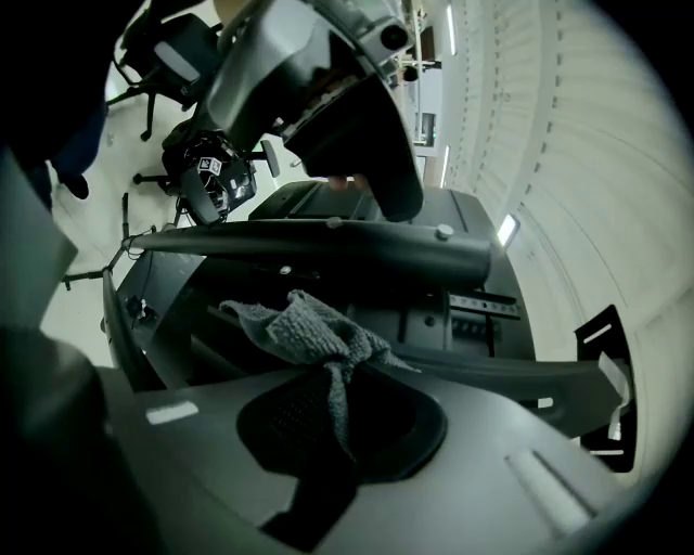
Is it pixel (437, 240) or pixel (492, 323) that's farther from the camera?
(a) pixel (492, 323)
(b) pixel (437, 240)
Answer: a
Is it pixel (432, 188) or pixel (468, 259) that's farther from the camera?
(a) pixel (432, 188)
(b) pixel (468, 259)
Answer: a
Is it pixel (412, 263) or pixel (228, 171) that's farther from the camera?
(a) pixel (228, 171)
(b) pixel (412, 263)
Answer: a
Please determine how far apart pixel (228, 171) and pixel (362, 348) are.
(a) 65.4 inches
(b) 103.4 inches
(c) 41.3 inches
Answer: c
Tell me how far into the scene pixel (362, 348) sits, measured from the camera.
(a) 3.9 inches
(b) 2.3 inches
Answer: a
